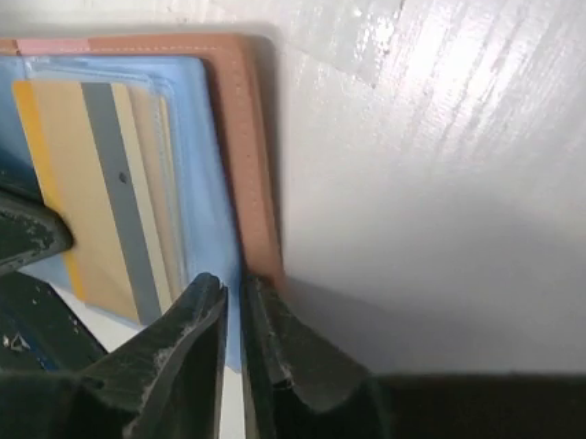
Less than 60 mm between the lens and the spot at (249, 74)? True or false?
false
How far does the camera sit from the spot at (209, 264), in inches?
5.9 in
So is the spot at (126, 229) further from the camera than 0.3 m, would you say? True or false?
false
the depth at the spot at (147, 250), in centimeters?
16.5 cm
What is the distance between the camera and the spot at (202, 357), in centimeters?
9.5 cm
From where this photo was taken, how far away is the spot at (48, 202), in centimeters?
18.7 cm
